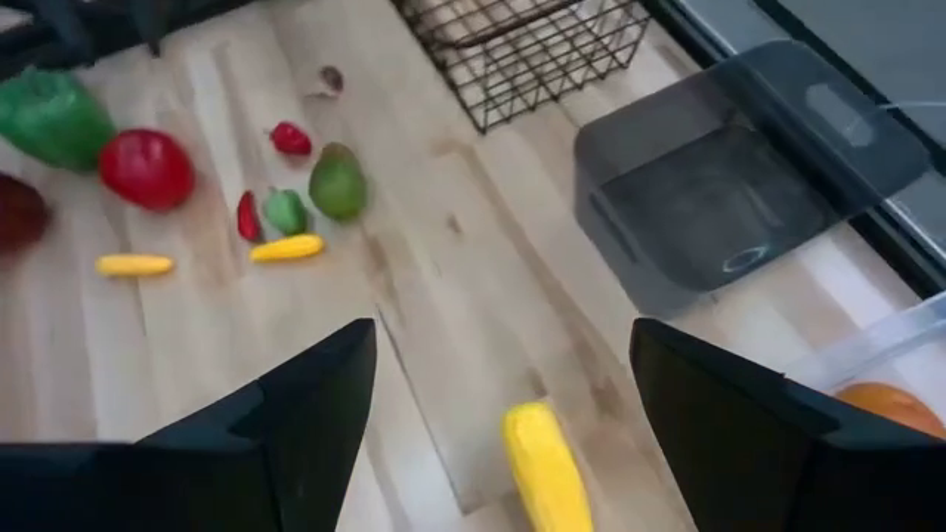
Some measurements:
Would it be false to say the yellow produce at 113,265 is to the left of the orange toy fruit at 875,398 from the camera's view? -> No.
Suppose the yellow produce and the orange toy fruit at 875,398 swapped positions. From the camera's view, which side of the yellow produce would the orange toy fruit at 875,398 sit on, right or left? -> Left.
